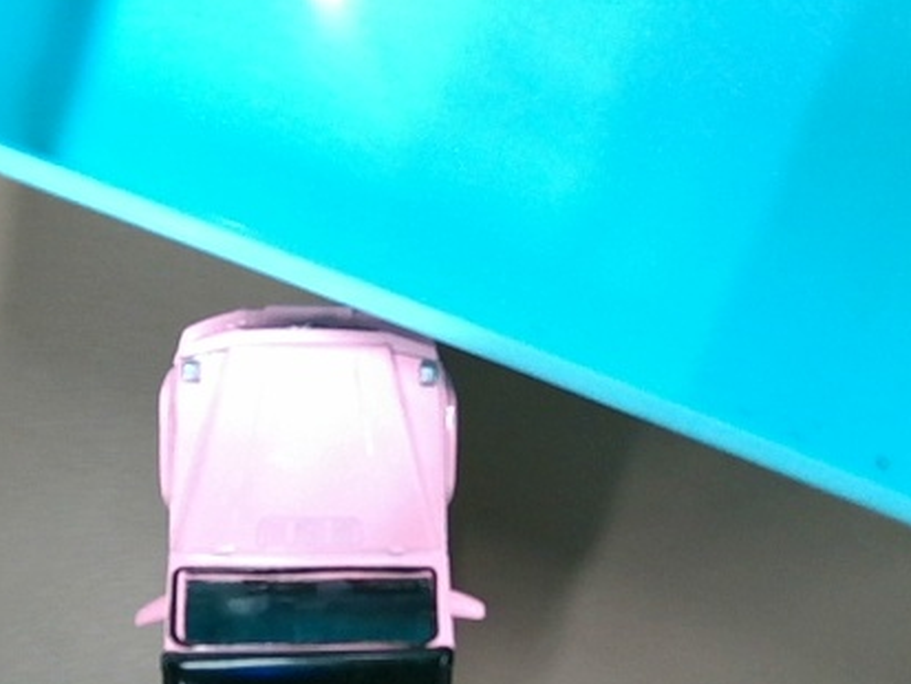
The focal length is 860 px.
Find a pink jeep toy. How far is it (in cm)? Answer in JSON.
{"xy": [307, 418], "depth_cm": 15.2}
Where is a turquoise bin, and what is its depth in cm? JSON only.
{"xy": [729, 177], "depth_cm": 23.6}
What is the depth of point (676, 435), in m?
0.25
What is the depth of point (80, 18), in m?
0.23
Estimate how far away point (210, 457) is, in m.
0.15
